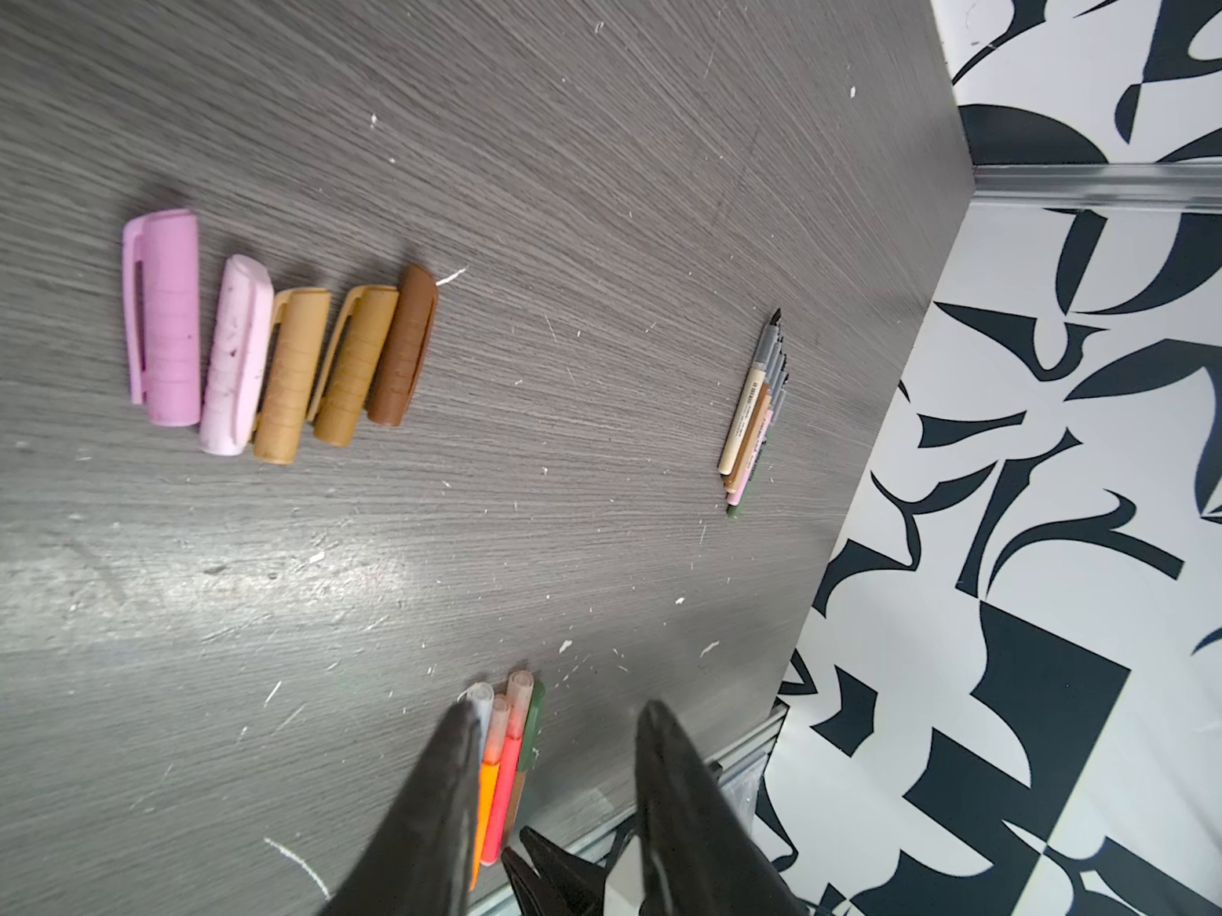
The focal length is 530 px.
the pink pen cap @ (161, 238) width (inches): 0.8
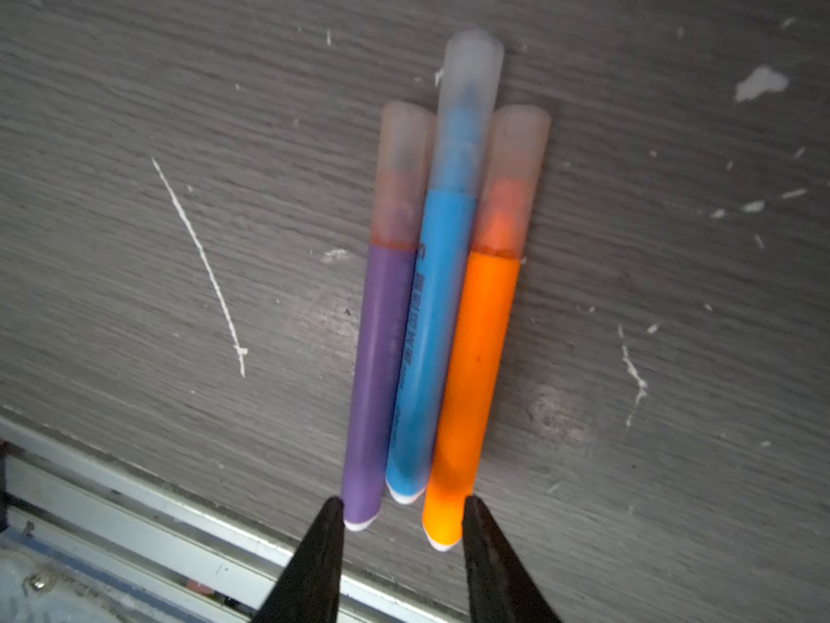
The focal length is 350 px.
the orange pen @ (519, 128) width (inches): 0.6
